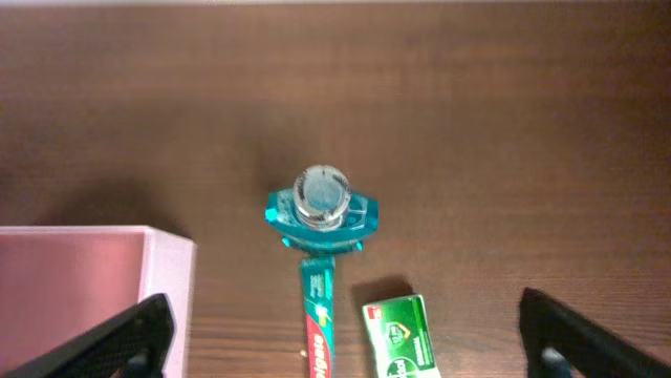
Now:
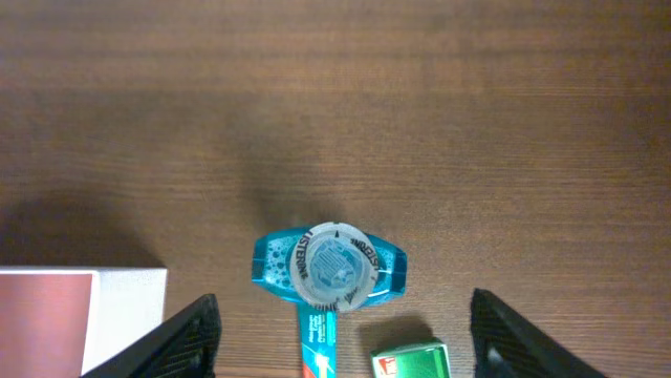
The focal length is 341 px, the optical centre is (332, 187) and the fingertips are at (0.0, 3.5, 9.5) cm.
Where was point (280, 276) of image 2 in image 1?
[286, 216]
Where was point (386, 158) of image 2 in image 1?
[372, 150]
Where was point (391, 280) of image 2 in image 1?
[365, 219]
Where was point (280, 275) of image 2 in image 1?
[286, 215]
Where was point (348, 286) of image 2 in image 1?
[331, 204]
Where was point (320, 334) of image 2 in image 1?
[319, 289]
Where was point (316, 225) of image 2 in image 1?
[310, 167]
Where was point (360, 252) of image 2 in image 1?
[338, 183]
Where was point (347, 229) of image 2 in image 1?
[330, 169]
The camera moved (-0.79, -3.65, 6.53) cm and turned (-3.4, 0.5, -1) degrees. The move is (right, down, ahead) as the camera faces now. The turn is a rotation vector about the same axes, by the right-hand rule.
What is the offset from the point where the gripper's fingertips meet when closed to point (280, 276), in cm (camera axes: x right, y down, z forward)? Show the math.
Same point in image 1: (286, 216)
Lens distortion: small
With the camera's turn undone = (286, 216) rotated by (3.4, -0.5, 1) degrees = (283, 195)
Parallax in y = 195 - 276 = -81 px
Pixels from centre = 195 - 187 = 8 px
Depth = (focal length * move down - pixels from centre * move ahead) / parallax = (341 * (-3.65) - 8 * 6.53) / (-81) = (-1244.65 - 52.24) / (-81) = -1296.89 / (-81) = 16.0 cm
Right of the camera = (x - centre x) * depth / focal length = (280 - 332) * 16.0 / 341 = -2.4 cm
Down from the camera = (y - centre y) * depth / focal length = (276 - 187) * 16.0 / 341 = 4.2 cm
From the fingertips = (right, down, depth) - fingertips = (-2.4, 4.2, 16.0) - (0.0, 3.5, 9.5) = (-2.4, 0.7, 6.5) cm
Between the fingers? no
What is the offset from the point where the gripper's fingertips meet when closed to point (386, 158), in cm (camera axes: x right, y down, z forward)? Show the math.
Same point in image 1: (372, 150)
Lens distortion: small
With the camera's turn undone = (372, 150) rotated by (3.4, -0.5, 1) degrees = (370, 130)
Parallax in y = 130 - 158 = -28 px
Pixels from centre = 130 - 187 = -57 px
Depth = (focal length * move down - pixels from centre * move ahead) / parallax = (341 * (-3.65) - (-57) * 6.53) / (-28) = (-1244.65 - (-372.21)) / (-28) = -872.44 / (-28) = 31.2 cm
Right of the camera = (x - centre x) * depth / focal length = (386 - 332) * 31.2 / 341 = 4.9 cm
Down from the camera = (y - centre y) * depth / focal length = (158 - 187) * 31.2 / 341 = -2.7 cm
From the fingertips = (right, down, depth) - fingertips = (4.9, -2.7, 31.2) - (0.0, 3.5, 9.5) = (4.9, -6.2, 21.7) cm
Between the fingers? no
